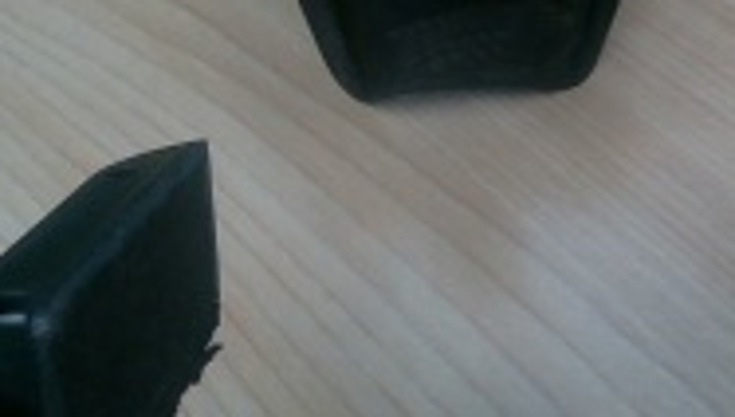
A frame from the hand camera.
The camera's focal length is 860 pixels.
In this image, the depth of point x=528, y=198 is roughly 16.8 cm.
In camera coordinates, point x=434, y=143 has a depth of 18.0 cm.
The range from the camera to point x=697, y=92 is 17.7 cm.
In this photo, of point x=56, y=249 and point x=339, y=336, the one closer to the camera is point x=56, y=249.
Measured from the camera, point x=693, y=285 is 15.3 cm away.
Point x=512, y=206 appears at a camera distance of 16.8 cm.
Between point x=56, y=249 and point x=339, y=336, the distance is 8.8 cm.
